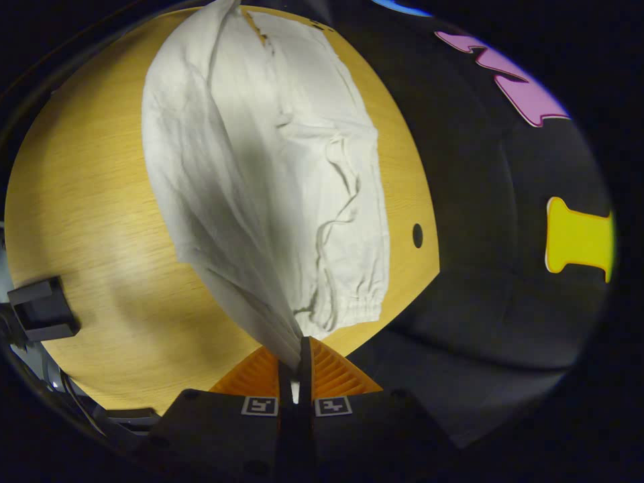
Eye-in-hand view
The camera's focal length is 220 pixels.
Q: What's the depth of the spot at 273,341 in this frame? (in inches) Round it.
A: 4
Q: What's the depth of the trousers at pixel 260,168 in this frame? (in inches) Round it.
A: 7
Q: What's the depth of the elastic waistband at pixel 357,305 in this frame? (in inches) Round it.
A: 10
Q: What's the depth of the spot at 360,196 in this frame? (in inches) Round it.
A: 11
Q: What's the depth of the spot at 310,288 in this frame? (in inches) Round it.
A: 9
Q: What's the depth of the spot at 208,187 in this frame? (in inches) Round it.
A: 6
